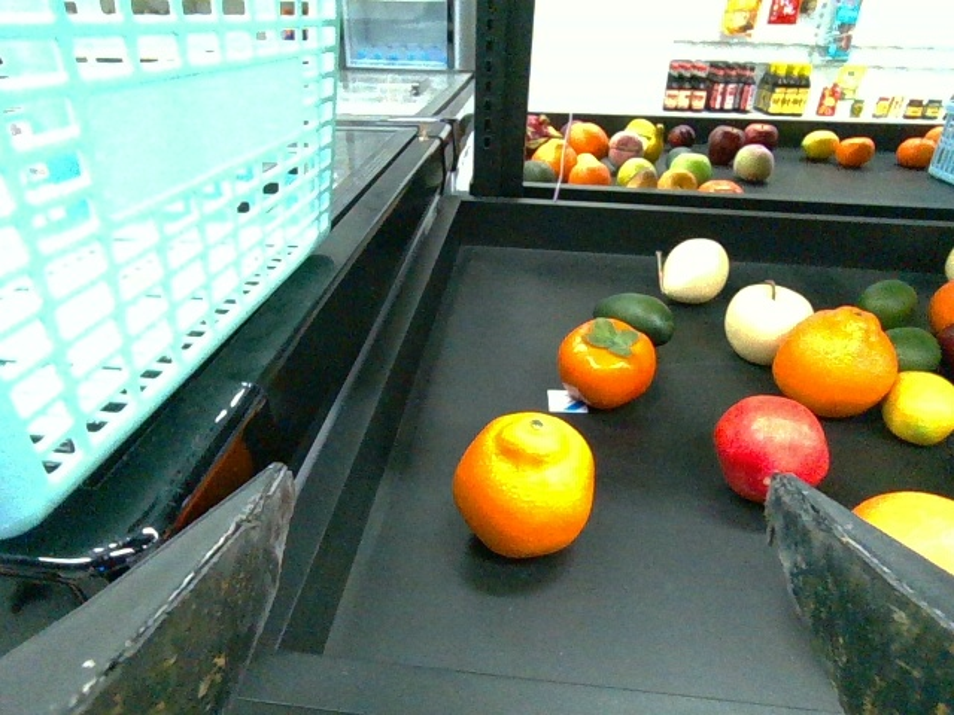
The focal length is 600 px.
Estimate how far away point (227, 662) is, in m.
0.080
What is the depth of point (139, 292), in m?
0.229
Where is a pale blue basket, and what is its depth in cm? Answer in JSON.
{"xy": [149, 224], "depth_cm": 23.5}
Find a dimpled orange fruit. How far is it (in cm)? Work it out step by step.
Location: (523, 484)
Endpoints: (523, 411), (523, 557)
Apparent size = 557 − 411 = 146 px
Actual size ≈ 9.6 cm
Depth = focal length × actual size / apparent size = 600 × 9.6 / 146 = 39.5 cm
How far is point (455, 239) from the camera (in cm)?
84.0
